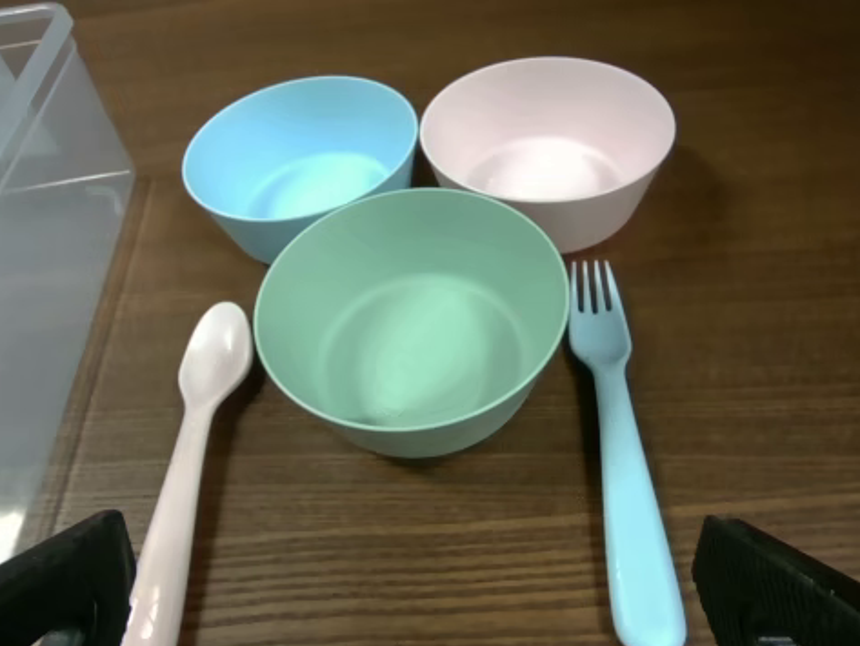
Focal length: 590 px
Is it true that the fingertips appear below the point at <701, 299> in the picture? Yes.
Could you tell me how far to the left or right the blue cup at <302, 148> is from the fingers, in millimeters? My estimate is 78 mm to the left.
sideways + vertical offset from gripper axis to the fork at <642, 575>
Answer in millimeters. It's 69 mm to the right and 82 mm down.
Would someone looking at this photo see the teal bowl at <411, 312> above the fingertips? Yes.
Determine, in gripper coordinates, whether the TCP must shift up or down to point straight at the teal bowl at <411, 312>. The gripper should go down.
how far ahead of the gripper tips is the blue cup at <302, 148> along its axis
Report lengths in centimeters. Approx. 29.1 cm.
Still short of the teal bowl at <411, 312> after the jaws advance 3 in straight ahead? yes
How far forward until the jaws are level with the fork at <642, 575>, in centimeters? 6.8 cm in the pointing direction.
